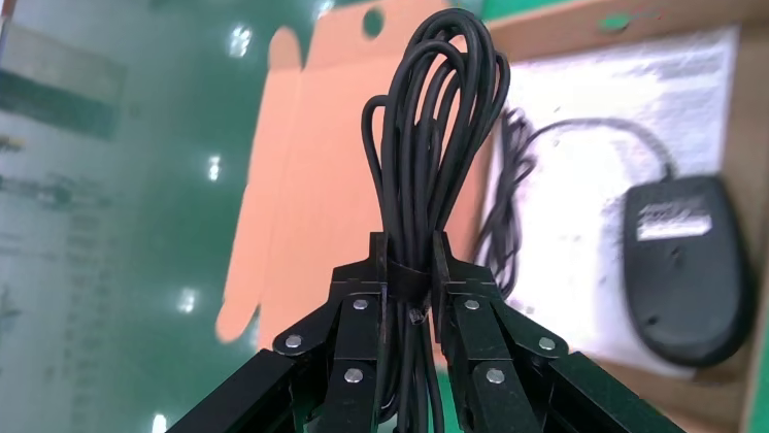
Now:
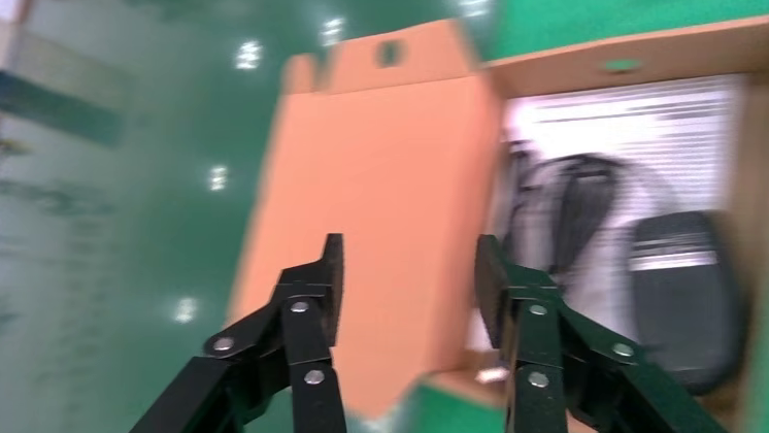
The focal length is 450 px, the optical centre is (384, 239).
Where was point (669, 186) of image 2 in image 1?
[672, 147]
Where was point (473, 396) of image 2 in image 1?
hidden
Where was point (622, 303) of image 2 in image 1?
[619, 276]
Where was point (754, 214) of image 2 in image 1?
[762, 174]
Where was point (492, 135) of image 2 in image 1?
hidden
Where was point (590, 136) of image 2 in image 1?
[589, 98]
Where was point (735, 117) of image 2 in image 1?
[735, 72]
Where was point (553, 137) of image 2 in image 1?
[549, 104]
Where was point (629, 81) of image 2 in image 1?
[627, 41]
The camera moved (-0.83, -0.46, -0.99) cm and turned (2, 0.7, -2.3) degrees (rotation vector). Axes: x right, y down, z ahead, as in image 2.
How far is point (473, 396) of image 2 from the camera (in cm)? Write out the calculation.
In image 1: hidden, so can't triangulate
Depth ≈ 30.7 cm
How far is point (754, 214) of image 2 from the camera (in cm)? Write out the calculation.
In image 1: (762, 174)
Lens distortion: small
Corrected for the turn = (762, 174) rotated by (-2, -0.7, 2.3) degrees = (753, 205)
Disparity in y = 205 - 214 = -9 px, too small to triangulate
Depth ≈ 25.4 cm
